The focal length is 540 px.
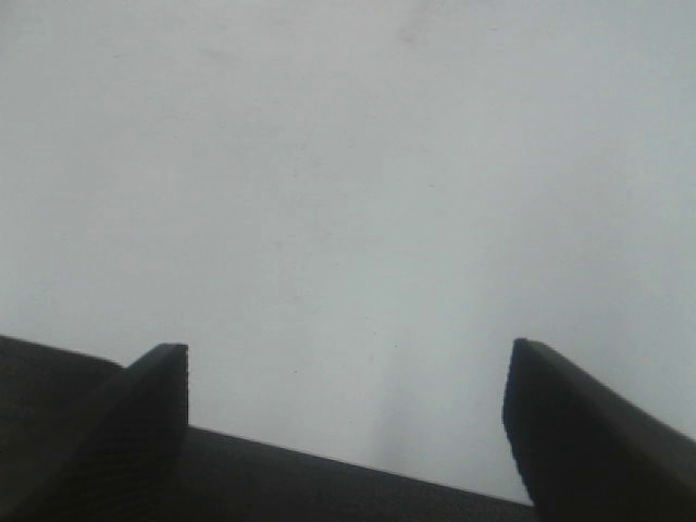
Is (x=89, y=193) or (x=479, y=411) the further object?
(x=89, y=193)

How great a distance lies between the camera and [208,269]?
0.34 metres

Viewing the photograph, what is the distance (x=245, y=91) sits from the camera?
1.275 feet

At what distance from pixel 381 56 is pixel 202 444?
28.9cm

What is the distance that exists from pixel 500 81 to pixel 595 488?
1.176 feet

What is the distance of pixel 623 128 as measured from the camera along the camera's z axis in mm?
390

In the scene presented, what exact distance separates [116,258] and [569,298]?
0.28m

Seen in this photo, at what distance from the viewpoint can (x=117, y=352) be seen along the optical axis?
0.32 metres

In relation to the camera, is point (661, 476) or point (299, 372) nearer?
point (661, 476)

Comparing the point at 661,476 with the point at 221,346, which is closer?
the point at 661,476

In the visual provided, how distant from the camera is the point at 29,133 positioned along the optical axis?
0.37 meters

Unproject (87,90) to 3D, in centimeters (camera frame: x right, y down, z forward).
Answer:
(-18.2, -10.4, 38.3)

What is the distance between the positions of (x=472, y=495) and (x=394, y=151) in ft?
0.71

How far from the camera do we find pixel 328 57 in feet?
1.32

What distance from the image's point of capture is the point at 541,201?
1.200 ft

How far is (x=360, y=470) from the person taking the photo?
0.30m

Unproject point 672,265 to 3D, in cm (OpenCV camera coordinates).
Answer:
(20.9, 1.7, 35.3)
